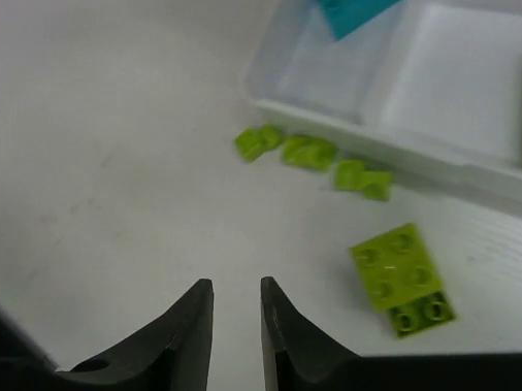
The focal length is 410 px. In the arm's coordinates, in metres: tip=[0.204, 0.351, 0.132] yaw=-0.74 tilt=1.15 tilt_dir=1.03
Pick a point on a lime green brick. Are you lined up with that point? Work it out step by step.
Lime green brick: pixel (398, 274)
Going straight down, the gripper lands at: (317, 303)
Offset right in the image ≈ 0.051 m
Offset up in the image ≈ 0.008 m
Image right, in the arm's axes = (cos(yaw), sin(yaw)) = (cos(-0.74), sin(-0.74)) = (0.738, -0.674)
Image up, in the arm's axes = (-sin(yaw), cos(yaw)) = (0.674, 0.738)
Move = offset right · image right + offset up · image up = 0.051 · (0.738, -0.674) + 0.008 · (0.674, 0.738) = (0.043, -0.028) m
New position = tip + move = (0.204, 0.351) + (0.043, -0.028) = (0.247, 0.323) m
Distance to move = √(0.043² + (-0.028)²) = 0.051 m
Lined up (within 0.02 m)? 0.051 ≥ 0.02, so no
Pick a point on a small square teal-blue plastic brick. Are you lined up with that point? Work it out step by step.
Small square teal-blue plastic brick: pixel (350, 4)
Going straight down, the gripper lands at: (317, 303)
Offset right in the image ≈ 0.038 m
Offset up in the image ≈ 0.173 m
Image right, in the arm's axes = (cos(yaw), sin(yaw)) = (cos(-0.74), sin(-0.74)) = (0.738, -0.674)
Image up, in the arm's axes = (-sin(yaw), cos(yaw)) = (0.674, 0.738)
Move = offset right · image right + offset up · image up = 0.038 · (0.738, -0.674) + 0.173 · (0.674, 0.738) = (0.145, 0.102) m
New position = tip + move = (0.204, 0.351) + (0.145, 0.102) = (0.349, 0.453) m
Distance to move = √(0.145² + 0.102²) = 0.177 m
Lined up (within 0.02 m)? 0.177 ≥ 0.02, so no
